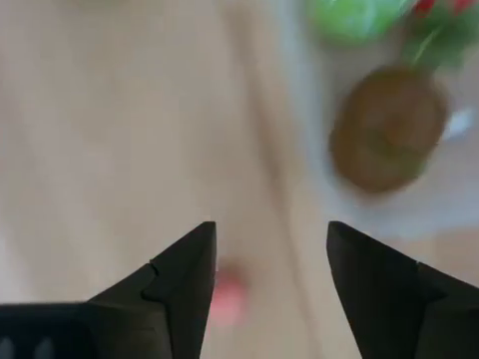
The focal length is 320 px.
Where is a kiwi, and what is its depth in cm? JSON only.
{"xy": [387, 140], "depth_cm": 15.0}
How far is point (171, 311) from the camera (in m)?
0.060
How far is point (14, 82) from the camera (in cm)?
20.0
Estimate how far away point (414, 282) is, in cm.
6.4
